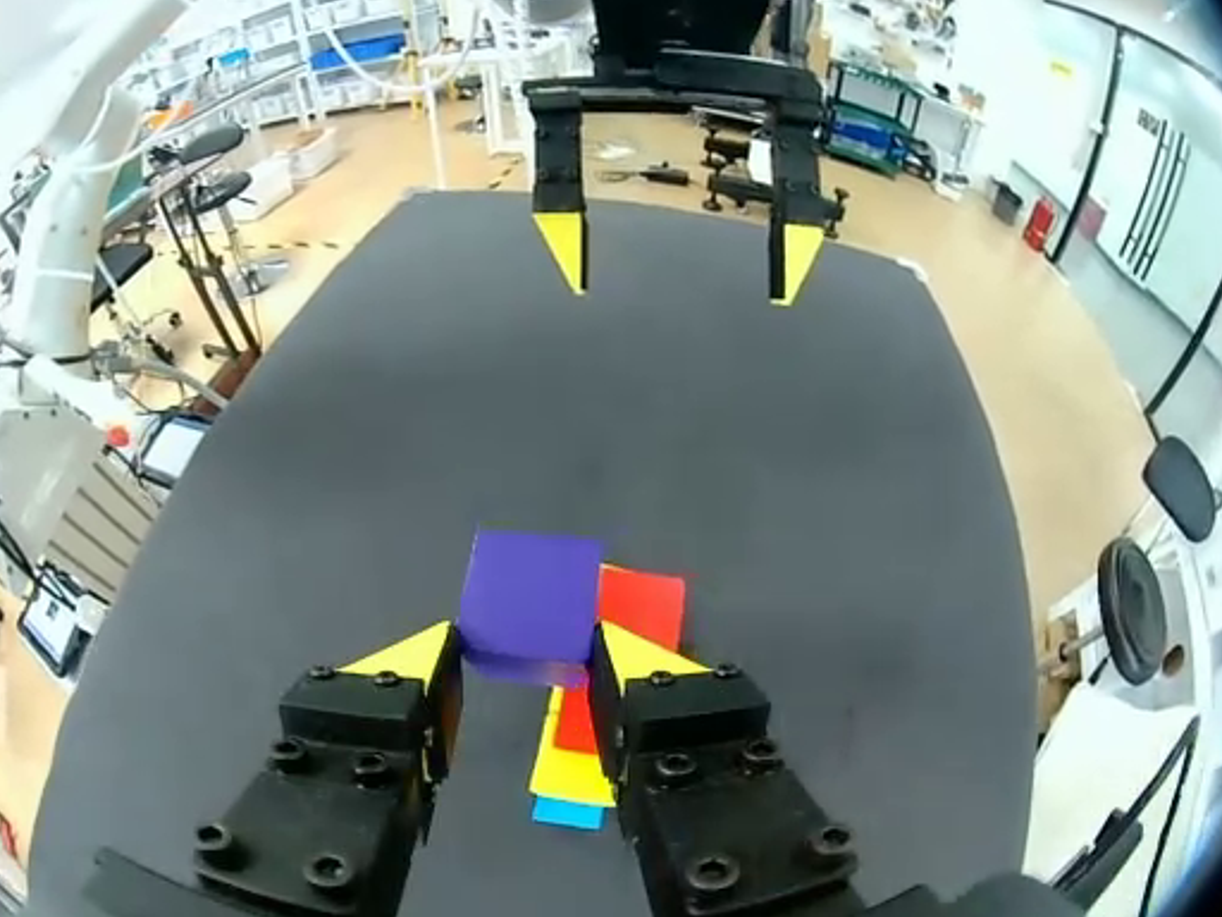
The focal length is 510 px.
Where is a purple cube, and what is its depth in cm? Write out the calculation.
Location: (531, 583)
Edge pixels: (461, 600), (596, 615)
Apparent size = √((596 - 461)² + (615 - 600)²) = 136 px
Physical size ≈ 3.0 cm
Distance = focal length · physical size / apparent size = 510 · 3.0 / 136 = 11.2 cm
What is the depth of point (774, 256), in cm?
18.8
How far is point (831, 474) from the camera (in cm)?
31.6
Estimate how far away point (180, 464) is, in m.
0.829
